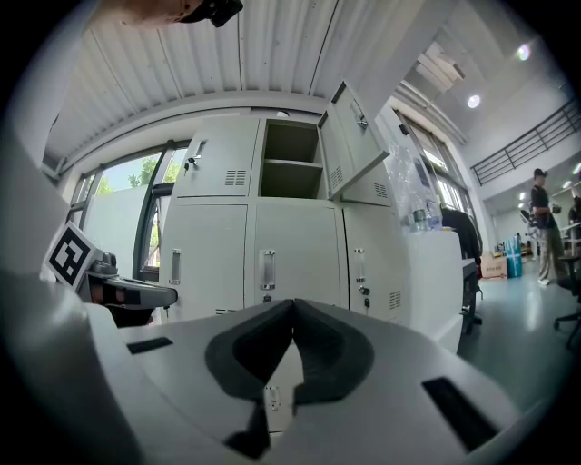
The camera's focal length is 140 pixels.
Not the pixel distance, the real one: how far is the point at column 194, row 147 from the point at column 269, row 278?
58.9 centimeters
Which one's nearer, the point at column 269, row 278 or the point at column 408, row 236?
The point at column 269, row 278
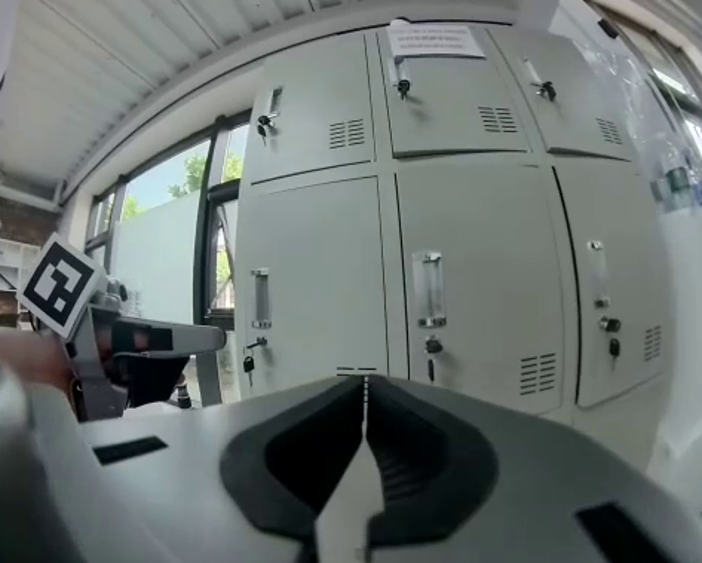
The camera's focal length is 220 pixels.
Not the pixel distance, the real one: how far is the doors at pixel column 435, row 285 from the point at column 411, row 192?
15.6 centimeters
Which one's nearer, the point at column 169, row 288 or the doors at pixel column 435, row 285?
The doors at pixel column 435, row 285
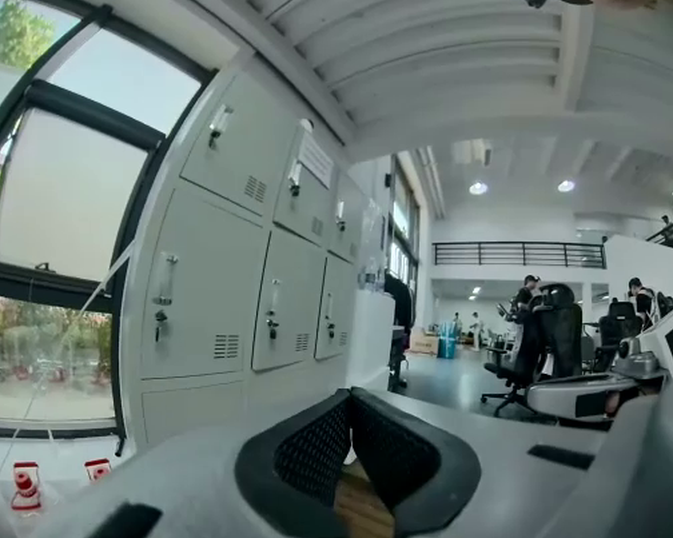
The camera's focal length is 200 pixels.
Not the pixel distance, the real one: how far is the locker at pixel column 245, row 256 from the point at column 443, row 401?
222.3 centimeters
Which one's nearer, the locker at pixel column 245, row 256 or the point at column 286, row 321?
The locker at pixel column 245, row 256
